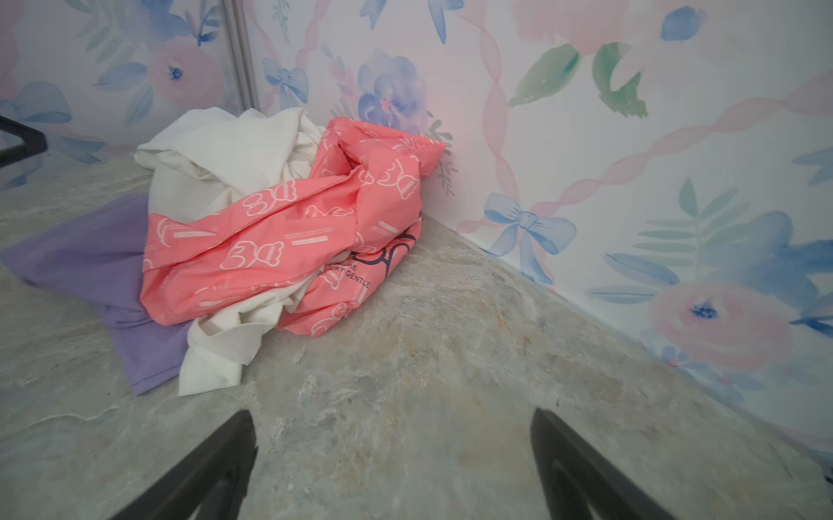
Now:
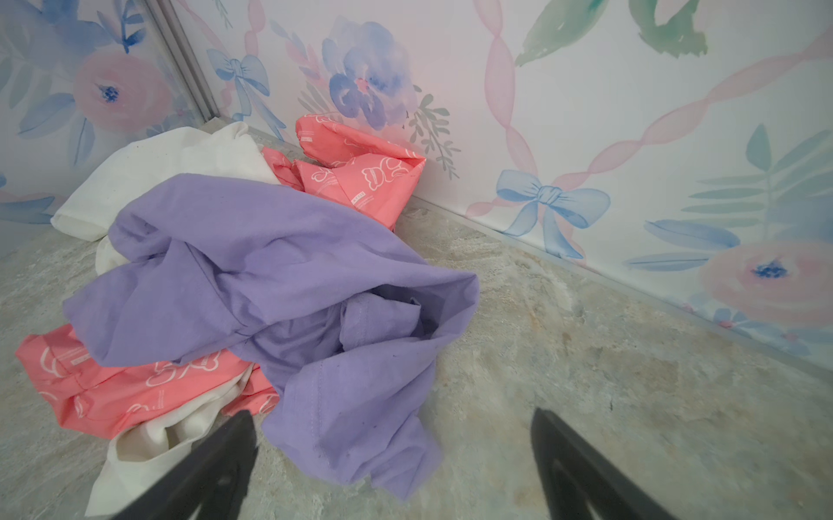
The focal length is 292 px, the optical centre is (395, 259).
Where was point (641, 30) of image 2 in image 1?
[600, 92]
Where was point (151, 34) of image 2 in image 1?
[222, 37]
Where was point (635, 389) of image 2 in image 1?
[581, 394]
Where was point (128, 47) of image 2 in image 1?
[200, 42]
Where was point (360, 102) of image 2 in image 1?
[381, 119]
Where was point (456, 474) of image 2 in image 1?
[408, 429]
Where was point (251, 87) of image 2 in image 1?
[293, 94]
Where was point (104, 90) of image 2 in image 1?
[172, 69]
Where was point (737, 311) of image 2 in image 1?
[680, 350]
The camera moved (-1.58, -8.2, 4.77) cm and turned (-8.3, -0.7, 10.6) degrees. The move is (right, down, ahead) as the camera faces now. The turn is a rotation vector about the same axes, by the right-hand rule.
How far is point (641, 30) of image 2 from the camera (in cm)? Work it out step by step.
Match in image 1: (600, 92)
Lens distortion: small, but non-square pixels can throw off triangulation
Depth ~ 26.1 cm
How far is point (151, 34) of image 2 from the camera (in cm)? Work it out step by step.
Match in image 1: (222, 37)
Lens distortion: small, but non-square pixels can throw off triangulation
Depth ~ 51.3 cm
